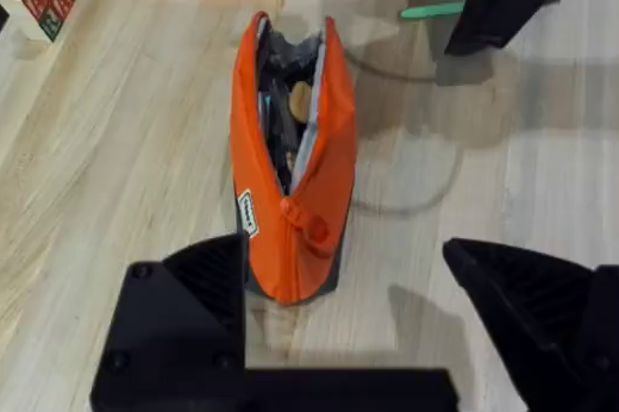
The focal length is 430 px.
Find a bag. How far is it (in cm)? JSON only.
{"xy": [275, 192], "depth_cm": 28.2}
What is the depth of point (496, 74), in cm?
39.7
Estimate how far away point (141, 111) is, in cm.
43.8
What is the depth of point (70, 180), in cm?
42.0
